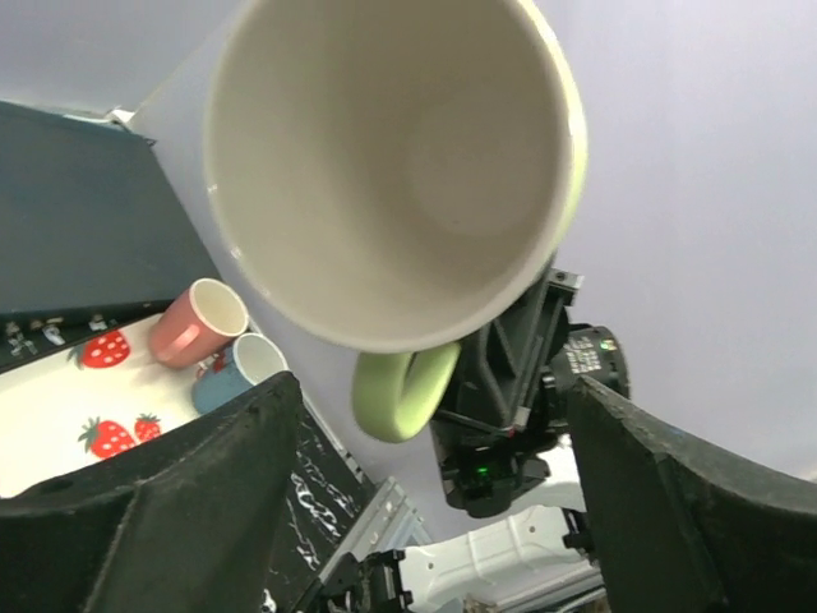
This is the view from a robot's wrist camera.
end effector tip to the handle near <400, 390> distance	0.9 centimetres
